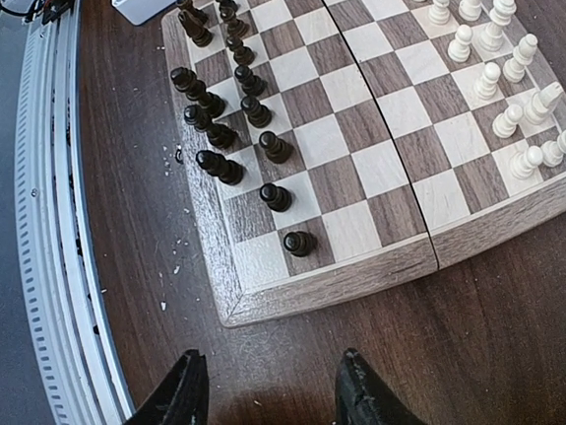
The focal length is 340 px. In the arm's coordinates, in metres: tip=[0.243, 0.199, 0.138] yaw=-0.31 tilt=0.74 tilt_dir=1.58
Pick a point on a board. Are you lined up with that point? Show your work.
Board: pixel (396, 176)
Going straight down, the gripper lands at: (322, 317)
Gap right in the picture ≈ 0.053 m
Gap up in the picture ≈ 0.085 m
Picture right, in the arm's axes = (cos(yaw), sin(yaw)) = (cos(-0.31), sin(-0.31)) = (0.952, -0.305)
Picture up, in the arm's axes = (-sin(yaw), cos(yaw)) = (0.305, 0.952)
Move = gap right × picture right + gap up × picture up = 0.053 × (0.952, -0.305) + 0.085 × (0.305, 0.952) = (0.076, 0.065) m
Goal = tip + move = (0.243, 0.199) + (0.076, 0.065) = (0.319, 0.264) m
Distance to move = √(0.076² + 0.065²) = 0.100 m
Lined up (within 0.02 m)? 0.100 ≥ 0.02, so no
